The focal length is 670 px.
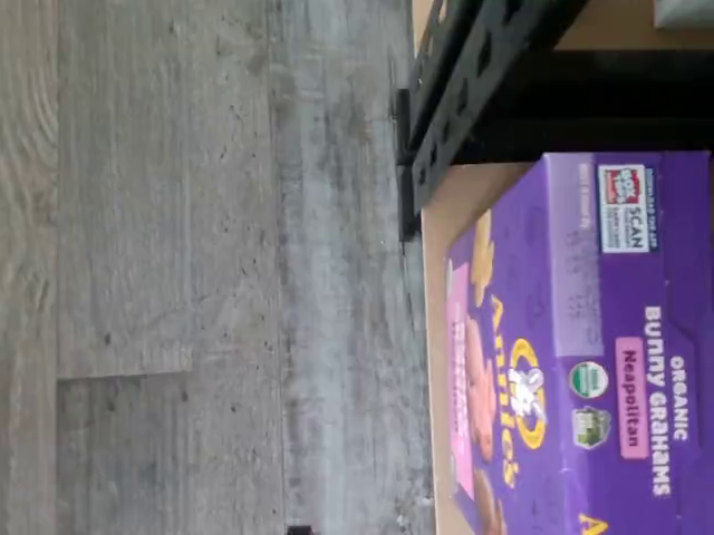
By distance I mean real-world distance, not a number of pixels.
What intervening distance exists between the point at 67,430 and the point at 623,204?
37.5 centimetres

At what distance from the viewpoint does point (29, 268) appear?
1.451 ft

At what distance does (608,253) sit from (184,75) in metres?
0.367

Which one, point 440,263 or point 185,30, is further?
point 185,30

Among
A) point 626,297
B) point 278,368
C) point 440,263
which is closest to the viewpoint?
point 626,297

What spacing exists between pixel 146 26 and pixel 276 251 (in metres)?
0.182

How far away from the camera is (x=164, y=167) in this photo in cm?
45.7

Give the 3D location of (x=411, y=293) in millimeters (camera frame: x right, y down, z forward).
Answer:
(30, 10, 459)

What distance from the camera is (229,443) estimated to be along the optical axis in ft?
1.430

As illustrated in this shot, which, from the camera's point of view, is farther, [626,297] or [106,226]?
[106,226]

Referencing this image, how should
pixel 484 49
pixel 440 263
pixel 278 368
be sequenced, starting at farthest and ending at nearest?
pixel 278 368, pixel 440 263, pixel 484 49

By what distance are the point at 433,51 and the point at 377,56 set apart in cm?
15.6

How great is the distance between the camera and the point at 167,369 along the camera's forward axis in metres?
0.439

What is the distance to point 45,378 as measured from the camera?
1.422 ft

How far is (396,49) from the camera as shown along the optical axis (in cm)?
48.1

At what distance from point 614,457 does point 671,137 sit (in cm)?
23.1

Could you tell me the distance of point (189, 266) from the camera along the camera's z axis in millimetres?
449

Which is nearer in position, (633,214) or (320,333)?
(633,214)

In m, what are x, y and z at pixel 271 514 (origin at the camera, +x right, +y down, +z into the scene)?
(-0.061, 0.150, 0.432)

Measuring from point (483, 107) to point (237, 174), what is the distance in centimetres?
26.1

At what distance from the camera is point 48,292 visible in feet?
1.447

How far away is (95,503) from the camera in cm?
42.5

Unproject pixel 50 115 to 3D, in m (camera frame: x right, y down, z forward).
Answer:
(-0.213, -0.111, 0.457)
